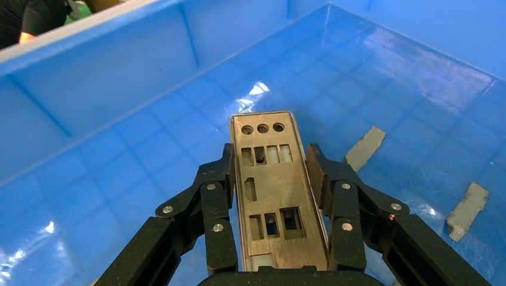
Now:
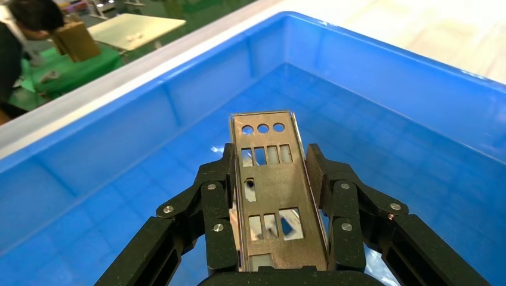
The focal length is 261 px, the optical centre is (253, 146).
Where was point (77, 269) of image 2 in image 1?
[64, 220]
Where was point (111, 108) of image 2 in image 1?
[110, 29]
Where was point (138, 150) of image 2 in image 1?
[145, 91]
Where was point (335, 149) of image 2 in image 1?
[387, 106]
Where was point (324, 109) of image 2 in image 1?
[374, 59]
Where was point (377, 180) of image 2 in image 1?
[443, 147]
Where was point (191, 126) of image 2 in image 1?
[209, 70]
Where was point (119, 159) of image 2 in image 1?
[121, 99]
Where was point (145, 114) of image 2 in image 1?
[154, 44]
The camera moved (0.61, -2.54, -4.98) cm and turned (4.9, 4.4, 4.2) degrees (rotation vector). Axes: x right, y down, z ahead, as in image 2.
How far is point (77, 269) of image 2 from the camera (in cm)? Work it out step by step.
In image 1: (64, 220)
Lens distortion: small
Without the rotation = (64, 220) rotated by (-4.9, -4.4, -4.2) degrees = (32, 266)
Shift in x = 32 − 77 = -45 px
Pixels from centre = 32 − 253 = -221 px
Depth = (focal length × move right − pixels from centre × move ahead) / shift = (261 × 0.61 − (-221) × (-4.98)) / (-45) = (159.21 − 1100.58) / (-45) = -941.37 / (-45) = 20.9 cm
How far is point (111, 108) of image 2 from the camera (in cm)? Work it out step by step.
In image 1: (110, 29)
Lens distortion: small
Without the rotation = (110, 29) rotated by (-4.9, -4.4, -4.2) degrees = (80, 62)
Shift in y = 62 − 108 = -46 px
Pixels from centre = 62 − 146 = -84 px
Depth = (focal length × move down − pixels from centre × move ahead) / shift = (261 × (-2.54) − (-84) × (-4.98)) / (-46) = (-662.94 − 418.32) / (-46) = -1081.26 / (-46) = 23.5 cm
